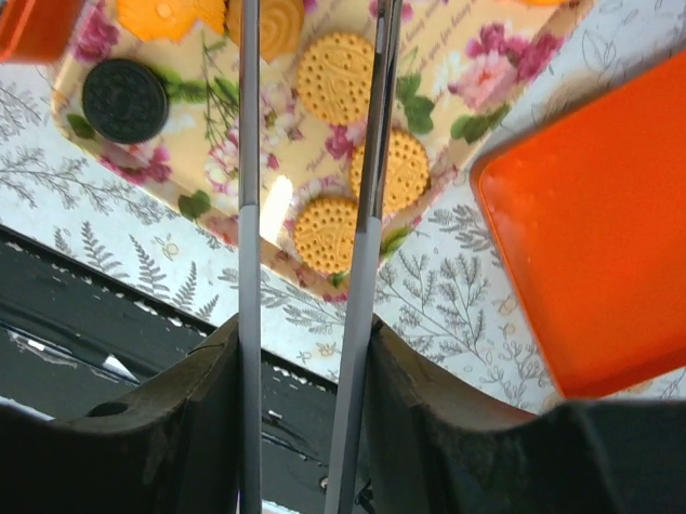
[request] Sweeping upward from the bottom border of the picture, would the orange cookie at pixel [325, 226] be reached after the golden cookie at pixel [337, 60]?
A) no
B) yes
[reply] A)
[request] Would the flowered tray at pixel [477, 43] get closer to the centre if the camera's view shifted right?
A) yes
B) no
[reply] A)
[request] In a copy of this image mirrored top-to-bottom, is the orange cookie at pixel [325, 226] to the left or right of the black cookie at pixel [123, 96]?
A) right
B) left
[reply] A)
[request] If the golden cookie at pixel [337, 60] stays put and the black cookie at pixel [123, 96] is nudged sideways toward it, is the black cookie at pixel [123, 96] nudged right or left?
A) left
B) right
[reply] B)
